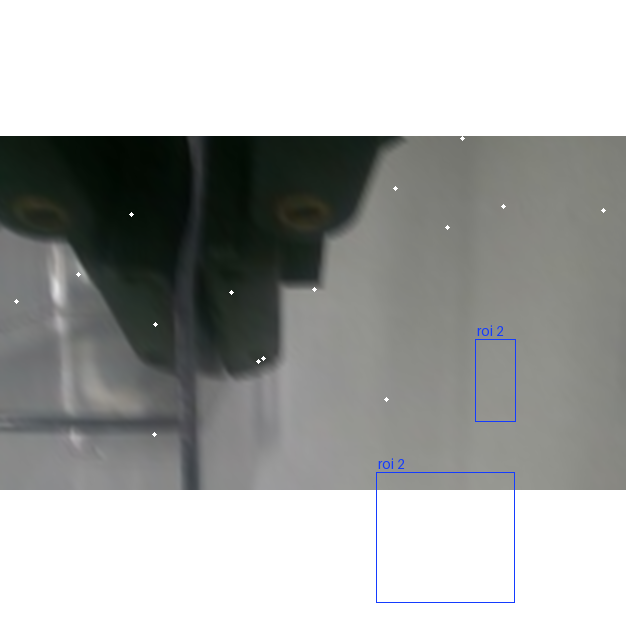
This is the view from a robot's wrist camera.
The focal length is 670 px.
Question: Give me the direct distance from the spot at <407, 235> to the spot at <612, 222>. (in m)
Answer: 0.05 m.

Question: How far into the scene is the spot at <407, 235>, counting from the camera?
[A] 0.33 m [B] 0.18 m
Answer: B

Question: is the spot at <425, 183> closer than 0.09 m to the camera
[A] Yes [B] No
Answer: B

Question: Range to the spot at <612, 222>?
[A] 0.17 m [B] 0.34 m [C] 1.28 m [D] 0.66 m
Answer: A

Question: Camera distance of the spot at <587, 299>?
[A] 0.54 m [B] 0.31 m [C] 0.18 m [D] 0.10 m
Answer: C

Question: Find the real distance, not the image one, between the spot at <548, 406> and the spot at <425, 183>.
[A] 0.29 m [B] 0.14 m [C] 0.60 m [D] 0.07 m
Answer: D

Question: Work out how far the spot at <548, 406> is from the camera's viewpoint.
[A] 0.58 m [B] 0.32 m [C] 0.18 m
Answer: C

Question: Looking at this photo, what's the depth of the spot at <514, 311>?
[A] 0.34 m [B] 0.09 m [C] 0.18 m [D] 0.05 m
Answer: C

